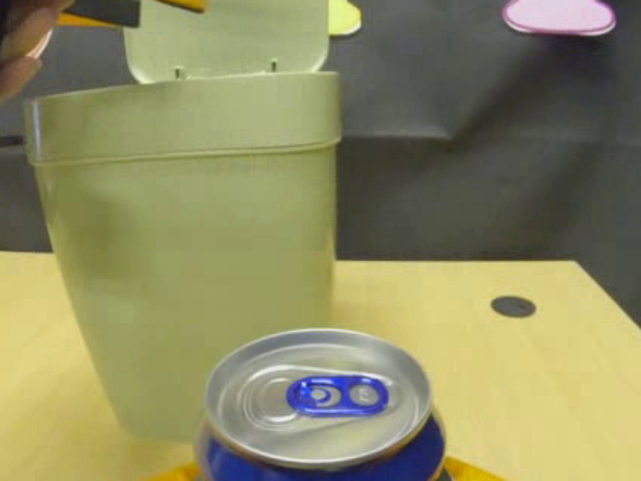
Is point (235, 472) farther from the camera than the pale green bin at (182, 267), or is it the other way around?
The pale green bin at (182, 267).
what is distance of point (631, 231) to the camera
About 62.9 cm.
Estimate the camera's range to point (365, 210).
About 71.4 cm.
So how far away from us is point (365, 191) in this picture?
About 70.2 cm.
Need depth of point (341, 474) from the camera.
About 9.5 cm.
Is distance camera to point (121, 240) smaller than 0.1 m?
No.
